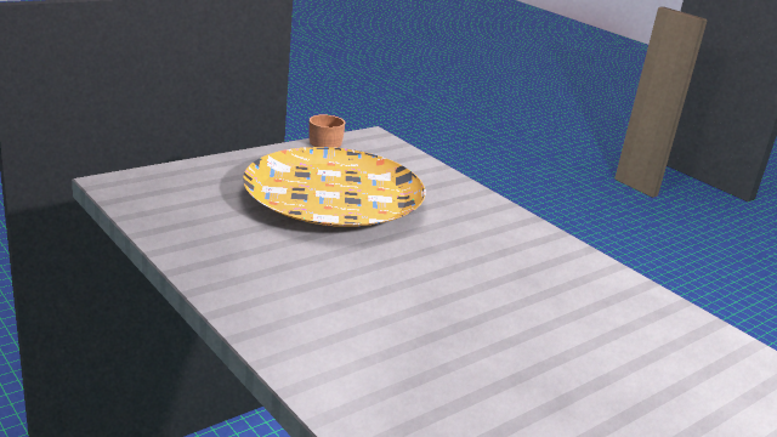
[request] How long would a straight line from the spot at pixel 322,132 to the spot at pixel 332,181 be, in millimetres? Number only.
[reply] 136
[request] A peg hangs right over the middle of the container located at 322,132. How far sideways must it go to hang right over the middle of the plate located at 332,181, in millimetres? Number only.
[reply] 200
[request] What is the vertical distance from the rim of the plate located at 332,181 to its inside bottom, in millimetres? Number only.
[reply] 17
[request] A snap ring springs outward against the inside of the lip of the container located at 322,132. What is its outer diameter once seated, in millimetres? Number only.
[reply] 53
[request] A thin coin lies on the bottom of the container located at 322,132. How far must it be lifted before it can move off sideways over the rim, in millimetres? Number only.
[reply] 35
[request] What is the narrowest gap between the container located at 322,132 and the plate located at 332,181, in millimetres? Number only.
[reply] 43
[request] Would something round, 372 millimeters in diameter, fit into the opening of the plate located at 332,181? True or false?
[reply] False.
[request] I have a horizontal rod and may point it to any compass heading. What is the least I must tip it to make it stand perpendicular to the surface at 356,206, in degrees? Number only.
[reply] 90
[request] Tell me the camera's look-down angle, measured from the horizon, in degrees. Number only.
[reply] 27
